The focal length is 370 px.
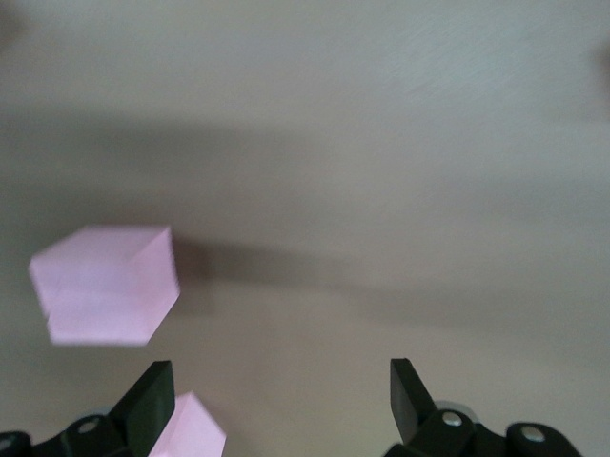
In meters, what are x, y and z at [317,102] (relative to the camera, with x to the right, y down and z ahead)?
(0.007, -0.083, 0.240)

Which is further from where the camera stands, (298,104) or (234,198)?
(234,198)

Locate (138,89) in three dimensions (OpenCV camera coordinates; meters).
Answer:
(-0.110, -0.092, 0.239)

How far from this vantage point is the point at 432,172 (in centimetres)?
25.4

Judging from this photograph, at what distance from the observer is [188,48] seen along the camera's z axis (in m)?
0.23

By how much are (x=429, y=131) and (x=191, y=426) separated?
0.988ft

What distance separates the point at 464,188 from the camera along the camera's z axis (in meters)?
0.26

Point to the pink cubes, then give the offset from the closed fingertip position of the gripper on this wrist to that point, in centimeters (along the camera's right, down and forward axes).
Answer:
(105, 284), offset (-11.2, -2.7, 5.8)

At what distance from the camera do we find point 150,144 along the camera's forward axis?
252 mm

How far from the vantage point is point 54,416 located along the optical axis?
0.34 meters

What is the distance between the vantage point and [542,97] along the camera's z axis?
0.23 metres

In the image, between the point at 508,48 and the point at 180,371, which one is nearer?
the point at 508,48

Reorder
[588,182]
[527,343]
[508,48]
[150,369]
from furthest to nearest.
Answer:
[527,343], [588,182], [508,48], [150,369]

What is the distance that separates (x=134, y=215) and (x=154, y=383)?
0.17 metres

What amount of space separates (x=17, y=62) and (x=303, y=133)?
18.9 centimetres

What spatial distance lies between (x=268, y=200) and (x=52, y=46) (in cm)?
16.7

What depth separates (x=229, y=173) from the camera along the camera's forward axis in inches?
10.14

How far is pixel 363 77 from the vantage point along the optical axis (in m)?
0.23
